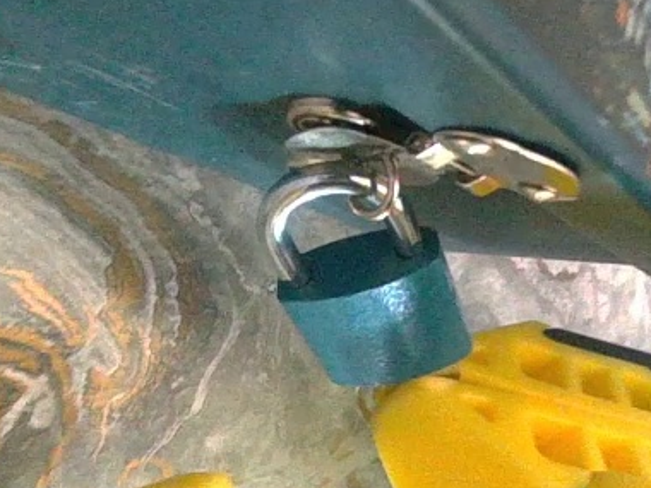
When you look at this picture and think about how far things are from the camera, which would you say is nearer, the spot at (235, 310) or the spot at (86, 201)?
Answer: the spot at (86, 201)
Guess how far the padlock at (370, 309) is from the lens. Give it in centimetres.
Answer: 9 cm
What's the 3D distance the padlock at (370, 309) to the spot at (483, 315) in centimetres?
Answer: 12 cm
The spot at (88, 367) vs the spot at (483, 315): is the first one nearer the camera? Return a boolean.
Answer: true
